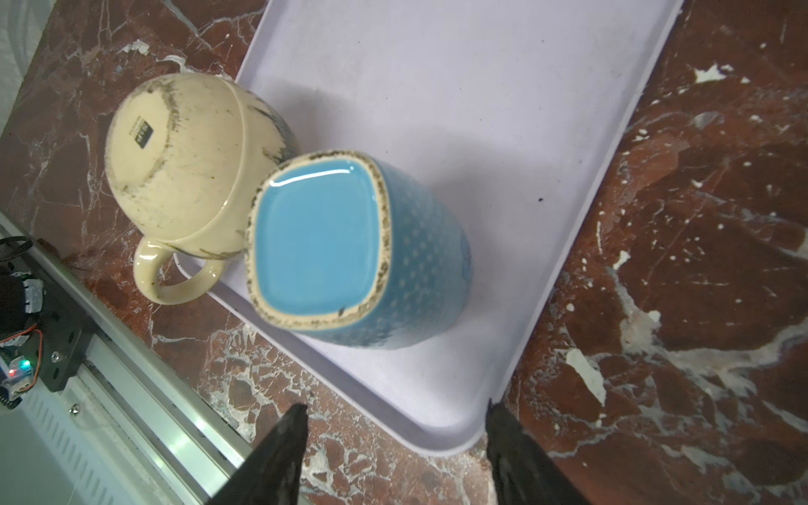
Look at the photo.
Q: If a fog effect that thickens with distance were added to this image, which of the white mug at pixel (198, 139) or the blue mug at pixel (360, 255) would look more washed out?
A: the white mug
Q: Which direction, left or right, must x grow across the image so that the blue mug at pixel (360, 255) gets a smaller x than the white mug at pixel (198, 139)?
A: left
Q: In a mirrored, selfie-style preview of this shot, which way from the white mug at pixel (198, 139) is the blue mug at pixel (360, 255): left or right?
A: left
